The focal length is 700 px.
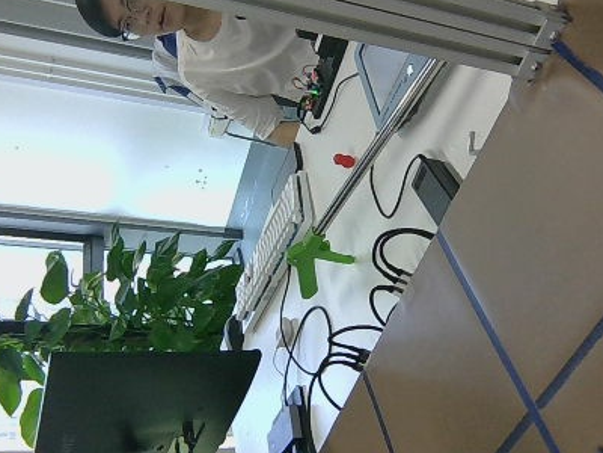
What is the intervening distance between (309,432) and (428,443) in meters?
0.491

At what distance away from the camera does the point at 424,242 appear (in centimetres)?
88.6

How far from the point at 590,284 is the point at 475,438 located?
21.0 centimetres

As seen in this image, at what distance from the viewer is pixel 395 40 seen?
22.55 inches

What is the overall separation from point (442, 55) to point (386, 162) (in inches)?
18.47

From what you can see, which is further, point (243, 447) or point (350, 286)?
point (243, 447)

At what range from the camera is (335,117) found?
1.259 meters

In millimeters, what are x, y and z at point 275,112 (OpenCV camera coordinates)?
(-67, -290, 1783)

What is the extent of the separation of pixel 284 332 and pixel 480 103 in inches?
28.18

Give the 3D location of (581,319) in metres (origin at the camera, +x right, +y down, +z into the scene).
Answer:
(0.224, 0.074, 0.558)

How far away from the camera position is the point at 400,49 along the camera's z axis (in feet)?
1.901

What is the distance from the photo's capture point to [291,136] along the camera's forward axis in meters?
1.764

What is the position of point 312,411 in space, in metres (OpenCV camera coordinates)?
(0.019, 0.314, 1.199)

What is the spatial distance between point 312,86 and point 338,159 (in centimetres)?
24.3

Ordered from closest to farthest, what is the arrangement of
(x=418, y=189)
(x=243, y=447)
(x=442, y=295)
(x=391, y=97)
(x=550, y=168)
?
(x=550, y=168) → (x=442, y=295) → (x=418, y=189) → (x=391, y=97) → (x=243, y=447)

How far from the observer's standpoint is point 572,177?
0.582m

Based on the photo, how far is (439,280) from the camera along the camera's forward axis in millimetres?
762

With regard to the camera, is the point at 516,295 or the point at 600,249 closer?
the point at 600,249

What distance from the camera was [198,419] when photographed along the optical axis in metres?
1.191

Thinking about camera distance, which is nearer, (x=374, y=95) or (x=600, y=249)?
(x=600, y=249)

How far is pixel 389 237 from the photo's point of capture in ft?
3.072

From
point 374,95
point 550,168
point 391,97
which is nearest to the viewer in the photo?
point 550,168

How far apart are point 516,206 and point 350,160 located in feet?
1.760
